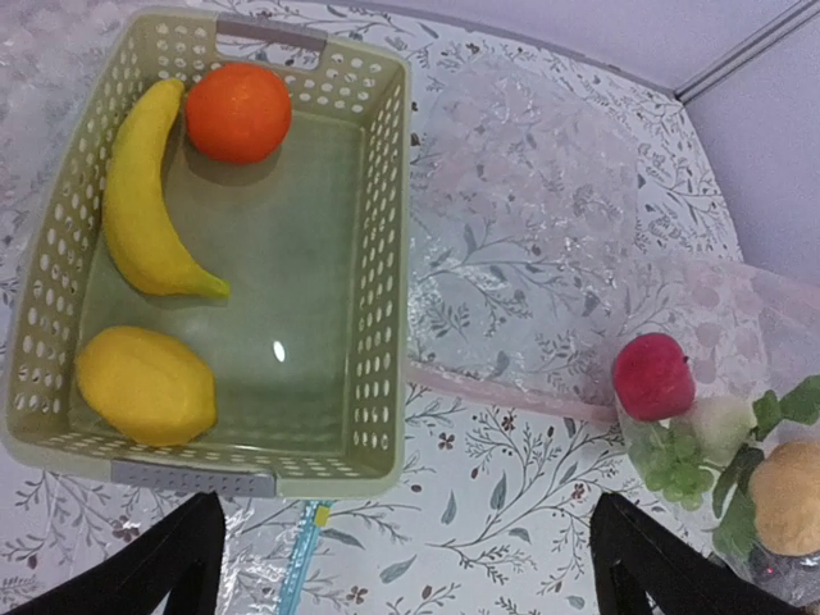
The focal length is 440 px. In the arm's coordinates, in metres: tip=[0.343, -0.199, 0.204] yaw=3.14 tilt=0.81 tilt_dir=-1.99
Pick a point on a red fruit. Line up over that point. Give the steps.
Red fruit: pixel (654, 381)
Spot straight below the gripper: (305, 468)
Error right in the picture ≈ 0.265 m
Error up in the picture ≈ 0.048 m
Picture right, in the arm's axes = (cos(yaw), sin(yaw)) = (cos(3.14), sin(3.14)) = (-1.000, 0.002)
Picture up, in the arm's axes = (-sin(yaw), cos(yaw)) = (-0.002, -1.000)
Move = error right × picture right + error up × picture up = 0.265 × (-1.000, 0.002) + 0.048 × (-0.002, -1.000) = (-0.265, -0.047) m
Target = tip + move = (0.343, -0.199) + (-0.265, -0.047) = (0.078, -0.246) m
Length of the move = √((-0.265)² + (-0.047)²) = 0.269 m
Lined up already (within 0.02 m)? 0.269 ≥ 0.02, so no
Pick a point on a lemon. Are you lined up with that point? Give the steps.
Lemon: pixel (141, 377)
Spot straight below the gripper: (305, 468)
Error right in the picture ≈ -0.088 m
Error up in the picture ≈ 0.041 m
Picture right, in the arm's axes = (cos(yaw), sin(yaw)) = (cos(3.14), sin(3.14)) = (-1.000, 0.002)
Picture up, in the arm's axes = (-sin(yaw), cos(yaw)) = (-0.002, -1.000)
Move = error right × picture right + error up × picture up = -0.088 × (-1.000, 0.002) + 0.041 × (-0.002, -1.000) = (0.088, -0.041) m
Target = tip + move = (0.343, -0.199) + (0.088, -0.041) = (0.431, -0.240) m
Length of the move = √(0.088² + (-0.041)²) = 0.097 m
Lined up (within 0.02 m)? 0.097 ≥ 0.02, so no
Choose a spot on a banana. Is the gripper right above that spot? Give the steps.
Banana: pixel (146, 249)
Spot straight below the gripper: (305, 468)
Error right in the picture ≈ -0.096 m
Error up in the picture ≈ 0.111 m
Picture right, in the arm's axes = (cos(yaw), sin(yaw)) = (cos(3.14), sin(3.14)) = (-1.000, 0.002)
Picture up, in the arm's axes = (-sin(yaw), cos(yaw)) = (-0.002, -1.000)
Move = error right × picture right + error up × picture up = -0.096 × (-1.000, 0.002) + 0.111 × (-0.002, -1.000) = (0.096, -0.111) m
Target = tip + move = (0.343, -0.199) + (0.096, -0.111) = (0.439, -0.310) m
Length of the move = √(0.096² + (-0.111)²) = 0.147 m
Lined up (within 0.02 m)? 0.147 ≥ 0.02, so no
